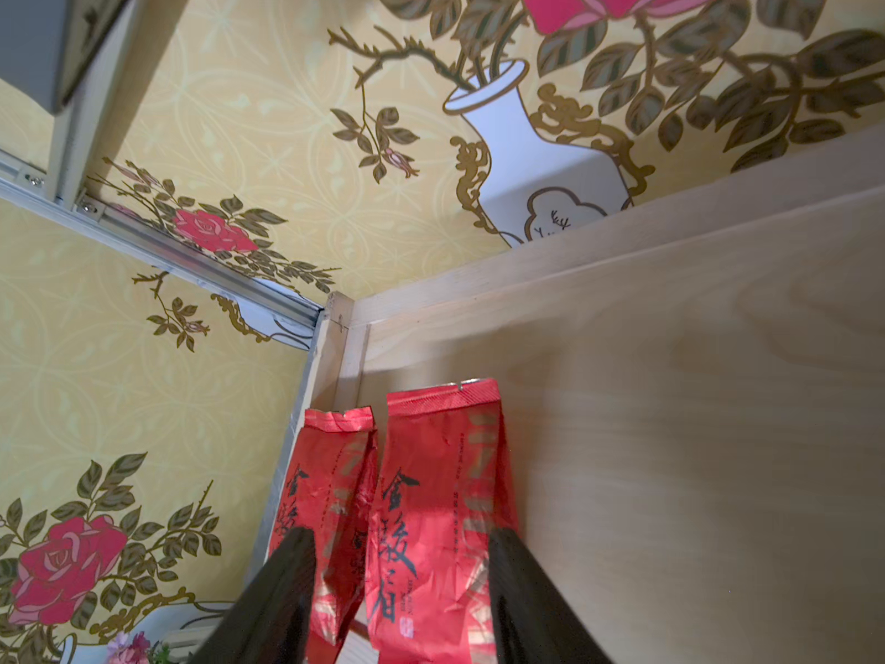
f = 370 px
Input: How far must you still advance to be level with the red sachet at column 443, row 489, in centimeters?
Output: 4 cm.
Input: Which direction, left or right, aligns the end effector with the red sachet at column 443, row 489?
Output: Right.
